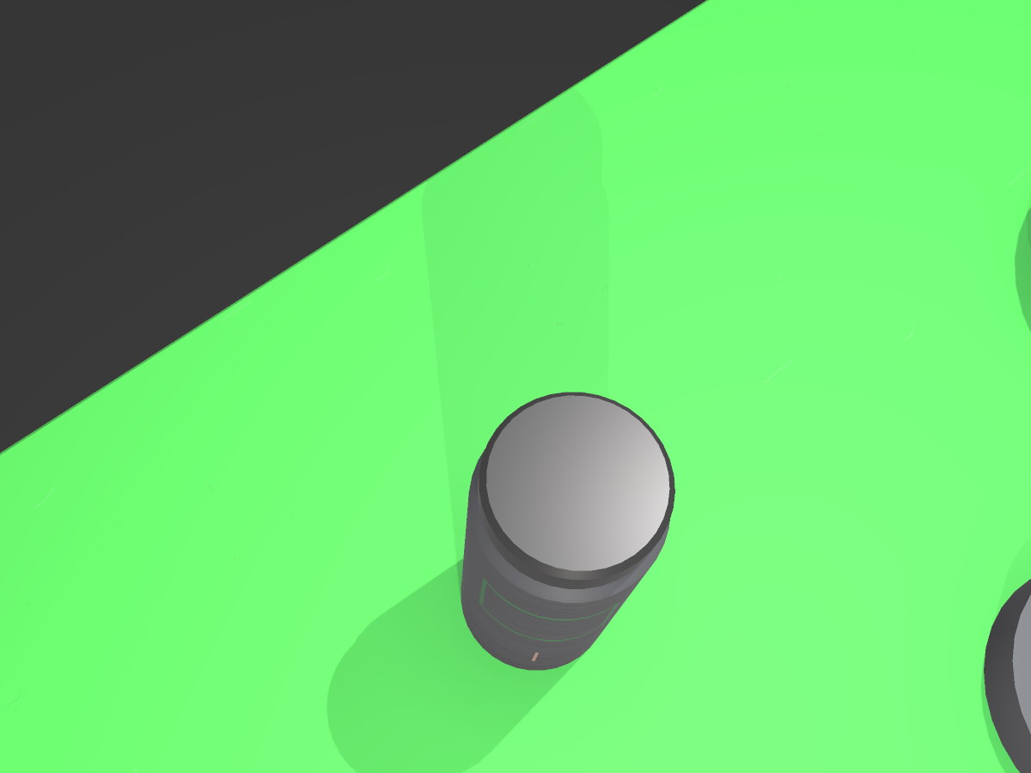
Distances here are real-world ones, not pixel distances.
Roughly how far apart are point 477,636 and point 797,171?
280 mm

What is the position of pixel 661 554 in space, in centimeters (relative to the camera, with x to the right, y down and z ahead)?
(6.1, 7.0, 44.6)

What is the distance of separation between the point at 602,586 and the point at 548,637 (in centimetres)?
5.8

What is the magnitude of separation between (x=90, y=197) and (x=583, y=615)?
1435mm

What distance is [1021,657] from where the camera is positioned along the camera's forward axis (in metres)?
0.414

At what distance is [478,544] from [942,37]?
42.1 cm

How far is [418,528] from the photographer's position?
17.46 inches

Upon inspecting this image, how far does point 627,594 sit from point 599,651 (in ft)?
0.359

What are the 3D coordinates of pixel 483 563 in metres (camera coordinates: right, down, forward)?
(-0.010, 0.053, 0.317)

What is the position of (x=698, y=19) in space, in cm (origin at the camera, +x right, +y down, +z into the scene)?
(9.7, -19.3, 56.3)

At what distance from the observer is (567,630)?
34.3 cm

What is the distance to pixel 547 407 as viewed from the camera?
30.5cm

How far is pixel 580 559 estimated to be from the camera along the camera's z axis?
11.34 inches

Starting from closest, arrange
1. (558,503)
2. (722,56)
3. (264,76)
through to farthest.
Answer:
(558,503) → (722,56) → (264,76)

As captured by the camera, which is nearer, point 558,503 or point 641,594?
point 558,503

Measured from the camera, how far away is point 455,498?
0.450m

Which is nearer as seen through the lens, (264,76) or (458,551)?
(458,551)

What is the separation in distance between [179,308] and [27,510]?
110.8 cm

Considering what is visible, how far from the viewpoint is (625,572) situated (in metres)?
0.294

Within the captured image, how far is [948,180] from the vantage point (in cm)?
53.2

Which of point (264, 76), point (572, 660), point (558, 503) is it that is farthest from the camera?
point (264, 76)

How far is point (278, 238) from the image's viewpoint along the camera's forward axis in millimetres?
1553

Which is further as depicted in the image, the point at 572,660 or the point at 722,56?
the point at 722,56
